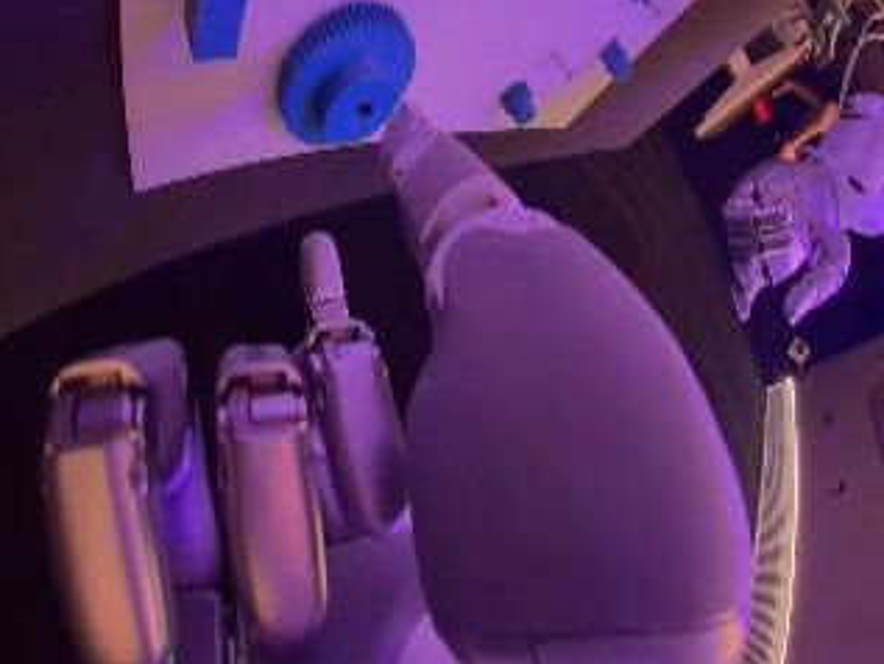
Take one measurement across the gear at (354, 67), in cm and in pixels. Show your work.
Actual size ≈ 5.7 cm
Edge pixels: (290, 131), (401, 21)
Size in the image = sqrt((401 - 290)^2 + (131 - 21)^2) = 156 px
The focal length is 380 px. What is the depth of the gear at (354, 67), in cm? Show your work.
Depth = focal length * actual size / size in the image = 380 * 5.7 / 156 = 13.9 cm
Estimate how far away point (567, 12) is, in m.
0.20
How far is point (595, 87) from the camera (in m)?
0.33
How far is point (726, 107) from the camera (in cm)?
113.0
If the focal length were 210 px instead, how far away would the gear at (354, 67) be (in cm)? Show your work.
Depth = focal length * actual size / size in the image = 210 * 5.7 / 156 = 7.7 cm
